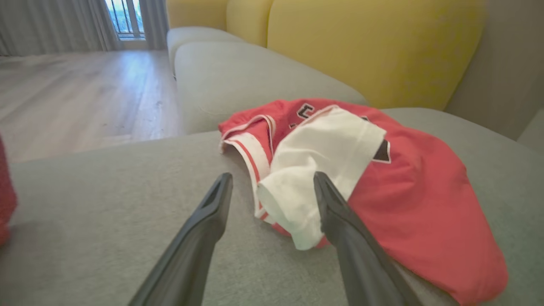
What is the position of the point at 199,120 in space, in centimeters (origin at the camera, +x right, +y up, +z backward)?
(-17.6, 10.3, -50.4)

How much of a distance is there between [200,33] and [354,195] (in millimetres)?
1898

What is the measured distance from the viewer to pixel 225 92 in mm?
542

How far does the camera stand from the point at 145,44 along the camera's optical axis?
2.793 meters

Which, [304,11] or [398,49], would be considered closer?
[398,49]

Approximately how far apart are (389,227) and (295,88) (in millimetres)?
508

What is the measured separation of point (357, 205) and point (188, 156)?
0.670 feet

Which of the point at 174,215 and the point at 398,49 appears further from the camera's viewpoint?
the point at 398,49

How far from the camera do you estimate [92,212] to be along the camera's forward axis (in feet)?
0.597

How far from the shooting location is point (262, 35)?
57.23 inches

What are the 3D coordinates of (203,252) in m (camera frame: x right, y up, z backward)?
(-0.023, -0.030, -0.069)

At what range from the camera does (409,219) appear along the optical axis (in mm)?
184

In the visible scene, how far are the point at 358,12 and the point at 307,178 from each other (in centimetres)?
81.6

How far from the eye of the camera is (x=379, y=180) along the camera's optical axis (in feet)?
0.682

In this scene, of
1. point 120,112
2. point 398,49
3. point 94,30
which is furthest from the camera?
point 94,30

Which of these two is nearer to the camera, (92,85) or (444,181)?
(444,181)

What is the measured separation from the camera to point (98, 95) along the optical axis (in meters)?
1.372

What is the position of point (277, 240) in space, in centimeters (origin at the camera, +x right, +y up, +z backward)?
(0.4, -6.4, -17.0)

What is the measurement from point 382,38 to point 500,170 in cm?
52.8

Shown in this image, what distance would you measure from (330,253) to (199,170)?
162 mm

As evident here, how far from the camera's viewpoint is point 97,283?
0.442ft

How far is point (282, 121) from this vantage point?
25.7 centimetres

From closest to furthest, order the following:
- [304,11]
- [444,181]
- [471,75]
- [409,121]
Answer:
[444,181], [409,121], [471,75], [304,11]
